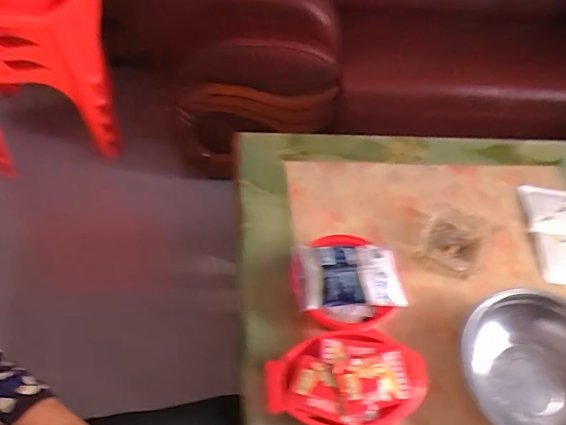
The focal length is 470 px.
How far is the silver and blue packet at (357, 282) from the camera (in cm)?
72.6
